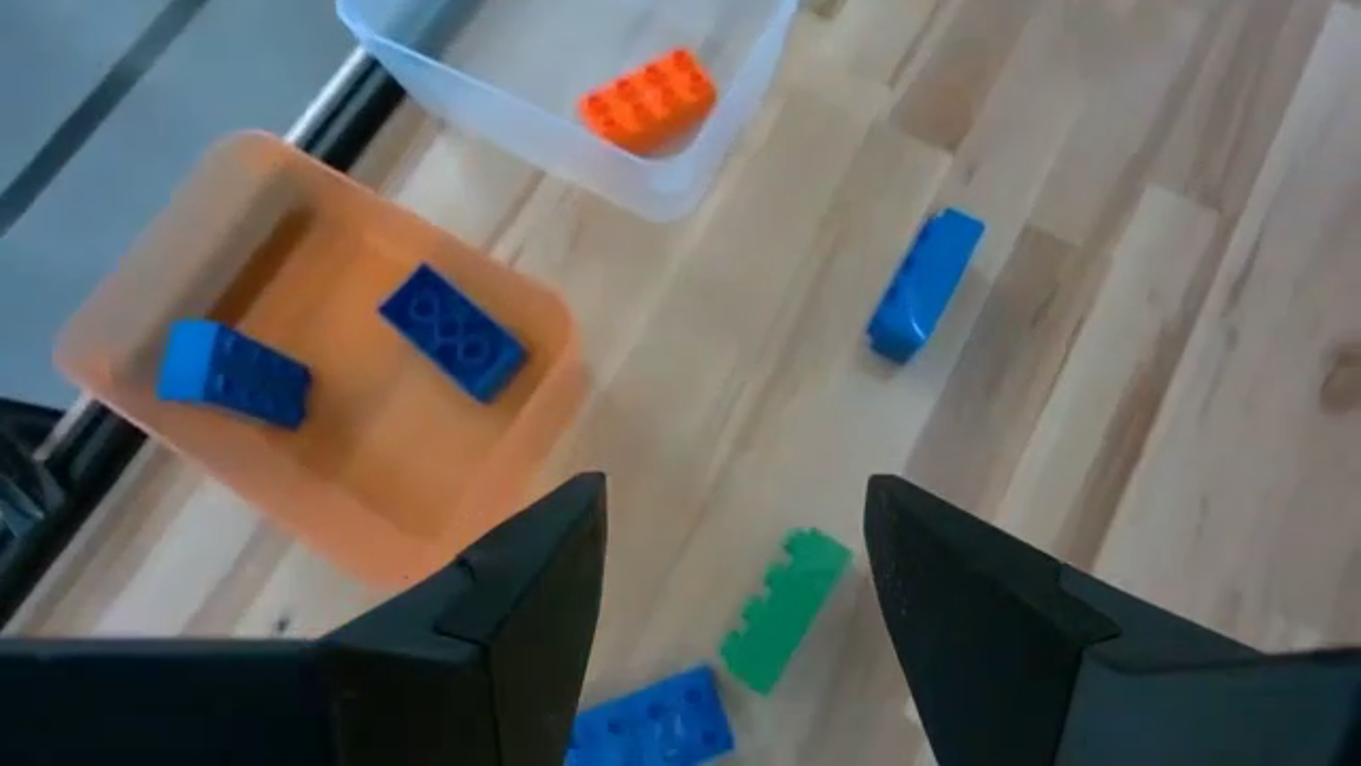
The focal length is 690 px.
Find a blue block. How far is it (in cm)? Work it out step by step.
Position in the image: (932, 267)
Endpoints: (884, 356), (963, 213)
Size in pixels = √((963 - 884)² + (356 - 213)²) = 163 px
Actual size ≈ 7.1 cm
Distance from the camera = focal length × actual size / size in pixels = 690 × 7.1 / 163 = 30.1 cm
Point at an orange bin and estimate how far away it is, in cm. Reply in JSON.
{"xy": [277, 252], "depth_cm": 34.3}
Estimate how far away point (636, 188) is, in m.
0.310
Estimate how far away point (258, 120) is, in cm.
139.7
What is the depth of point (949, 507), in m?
0.092
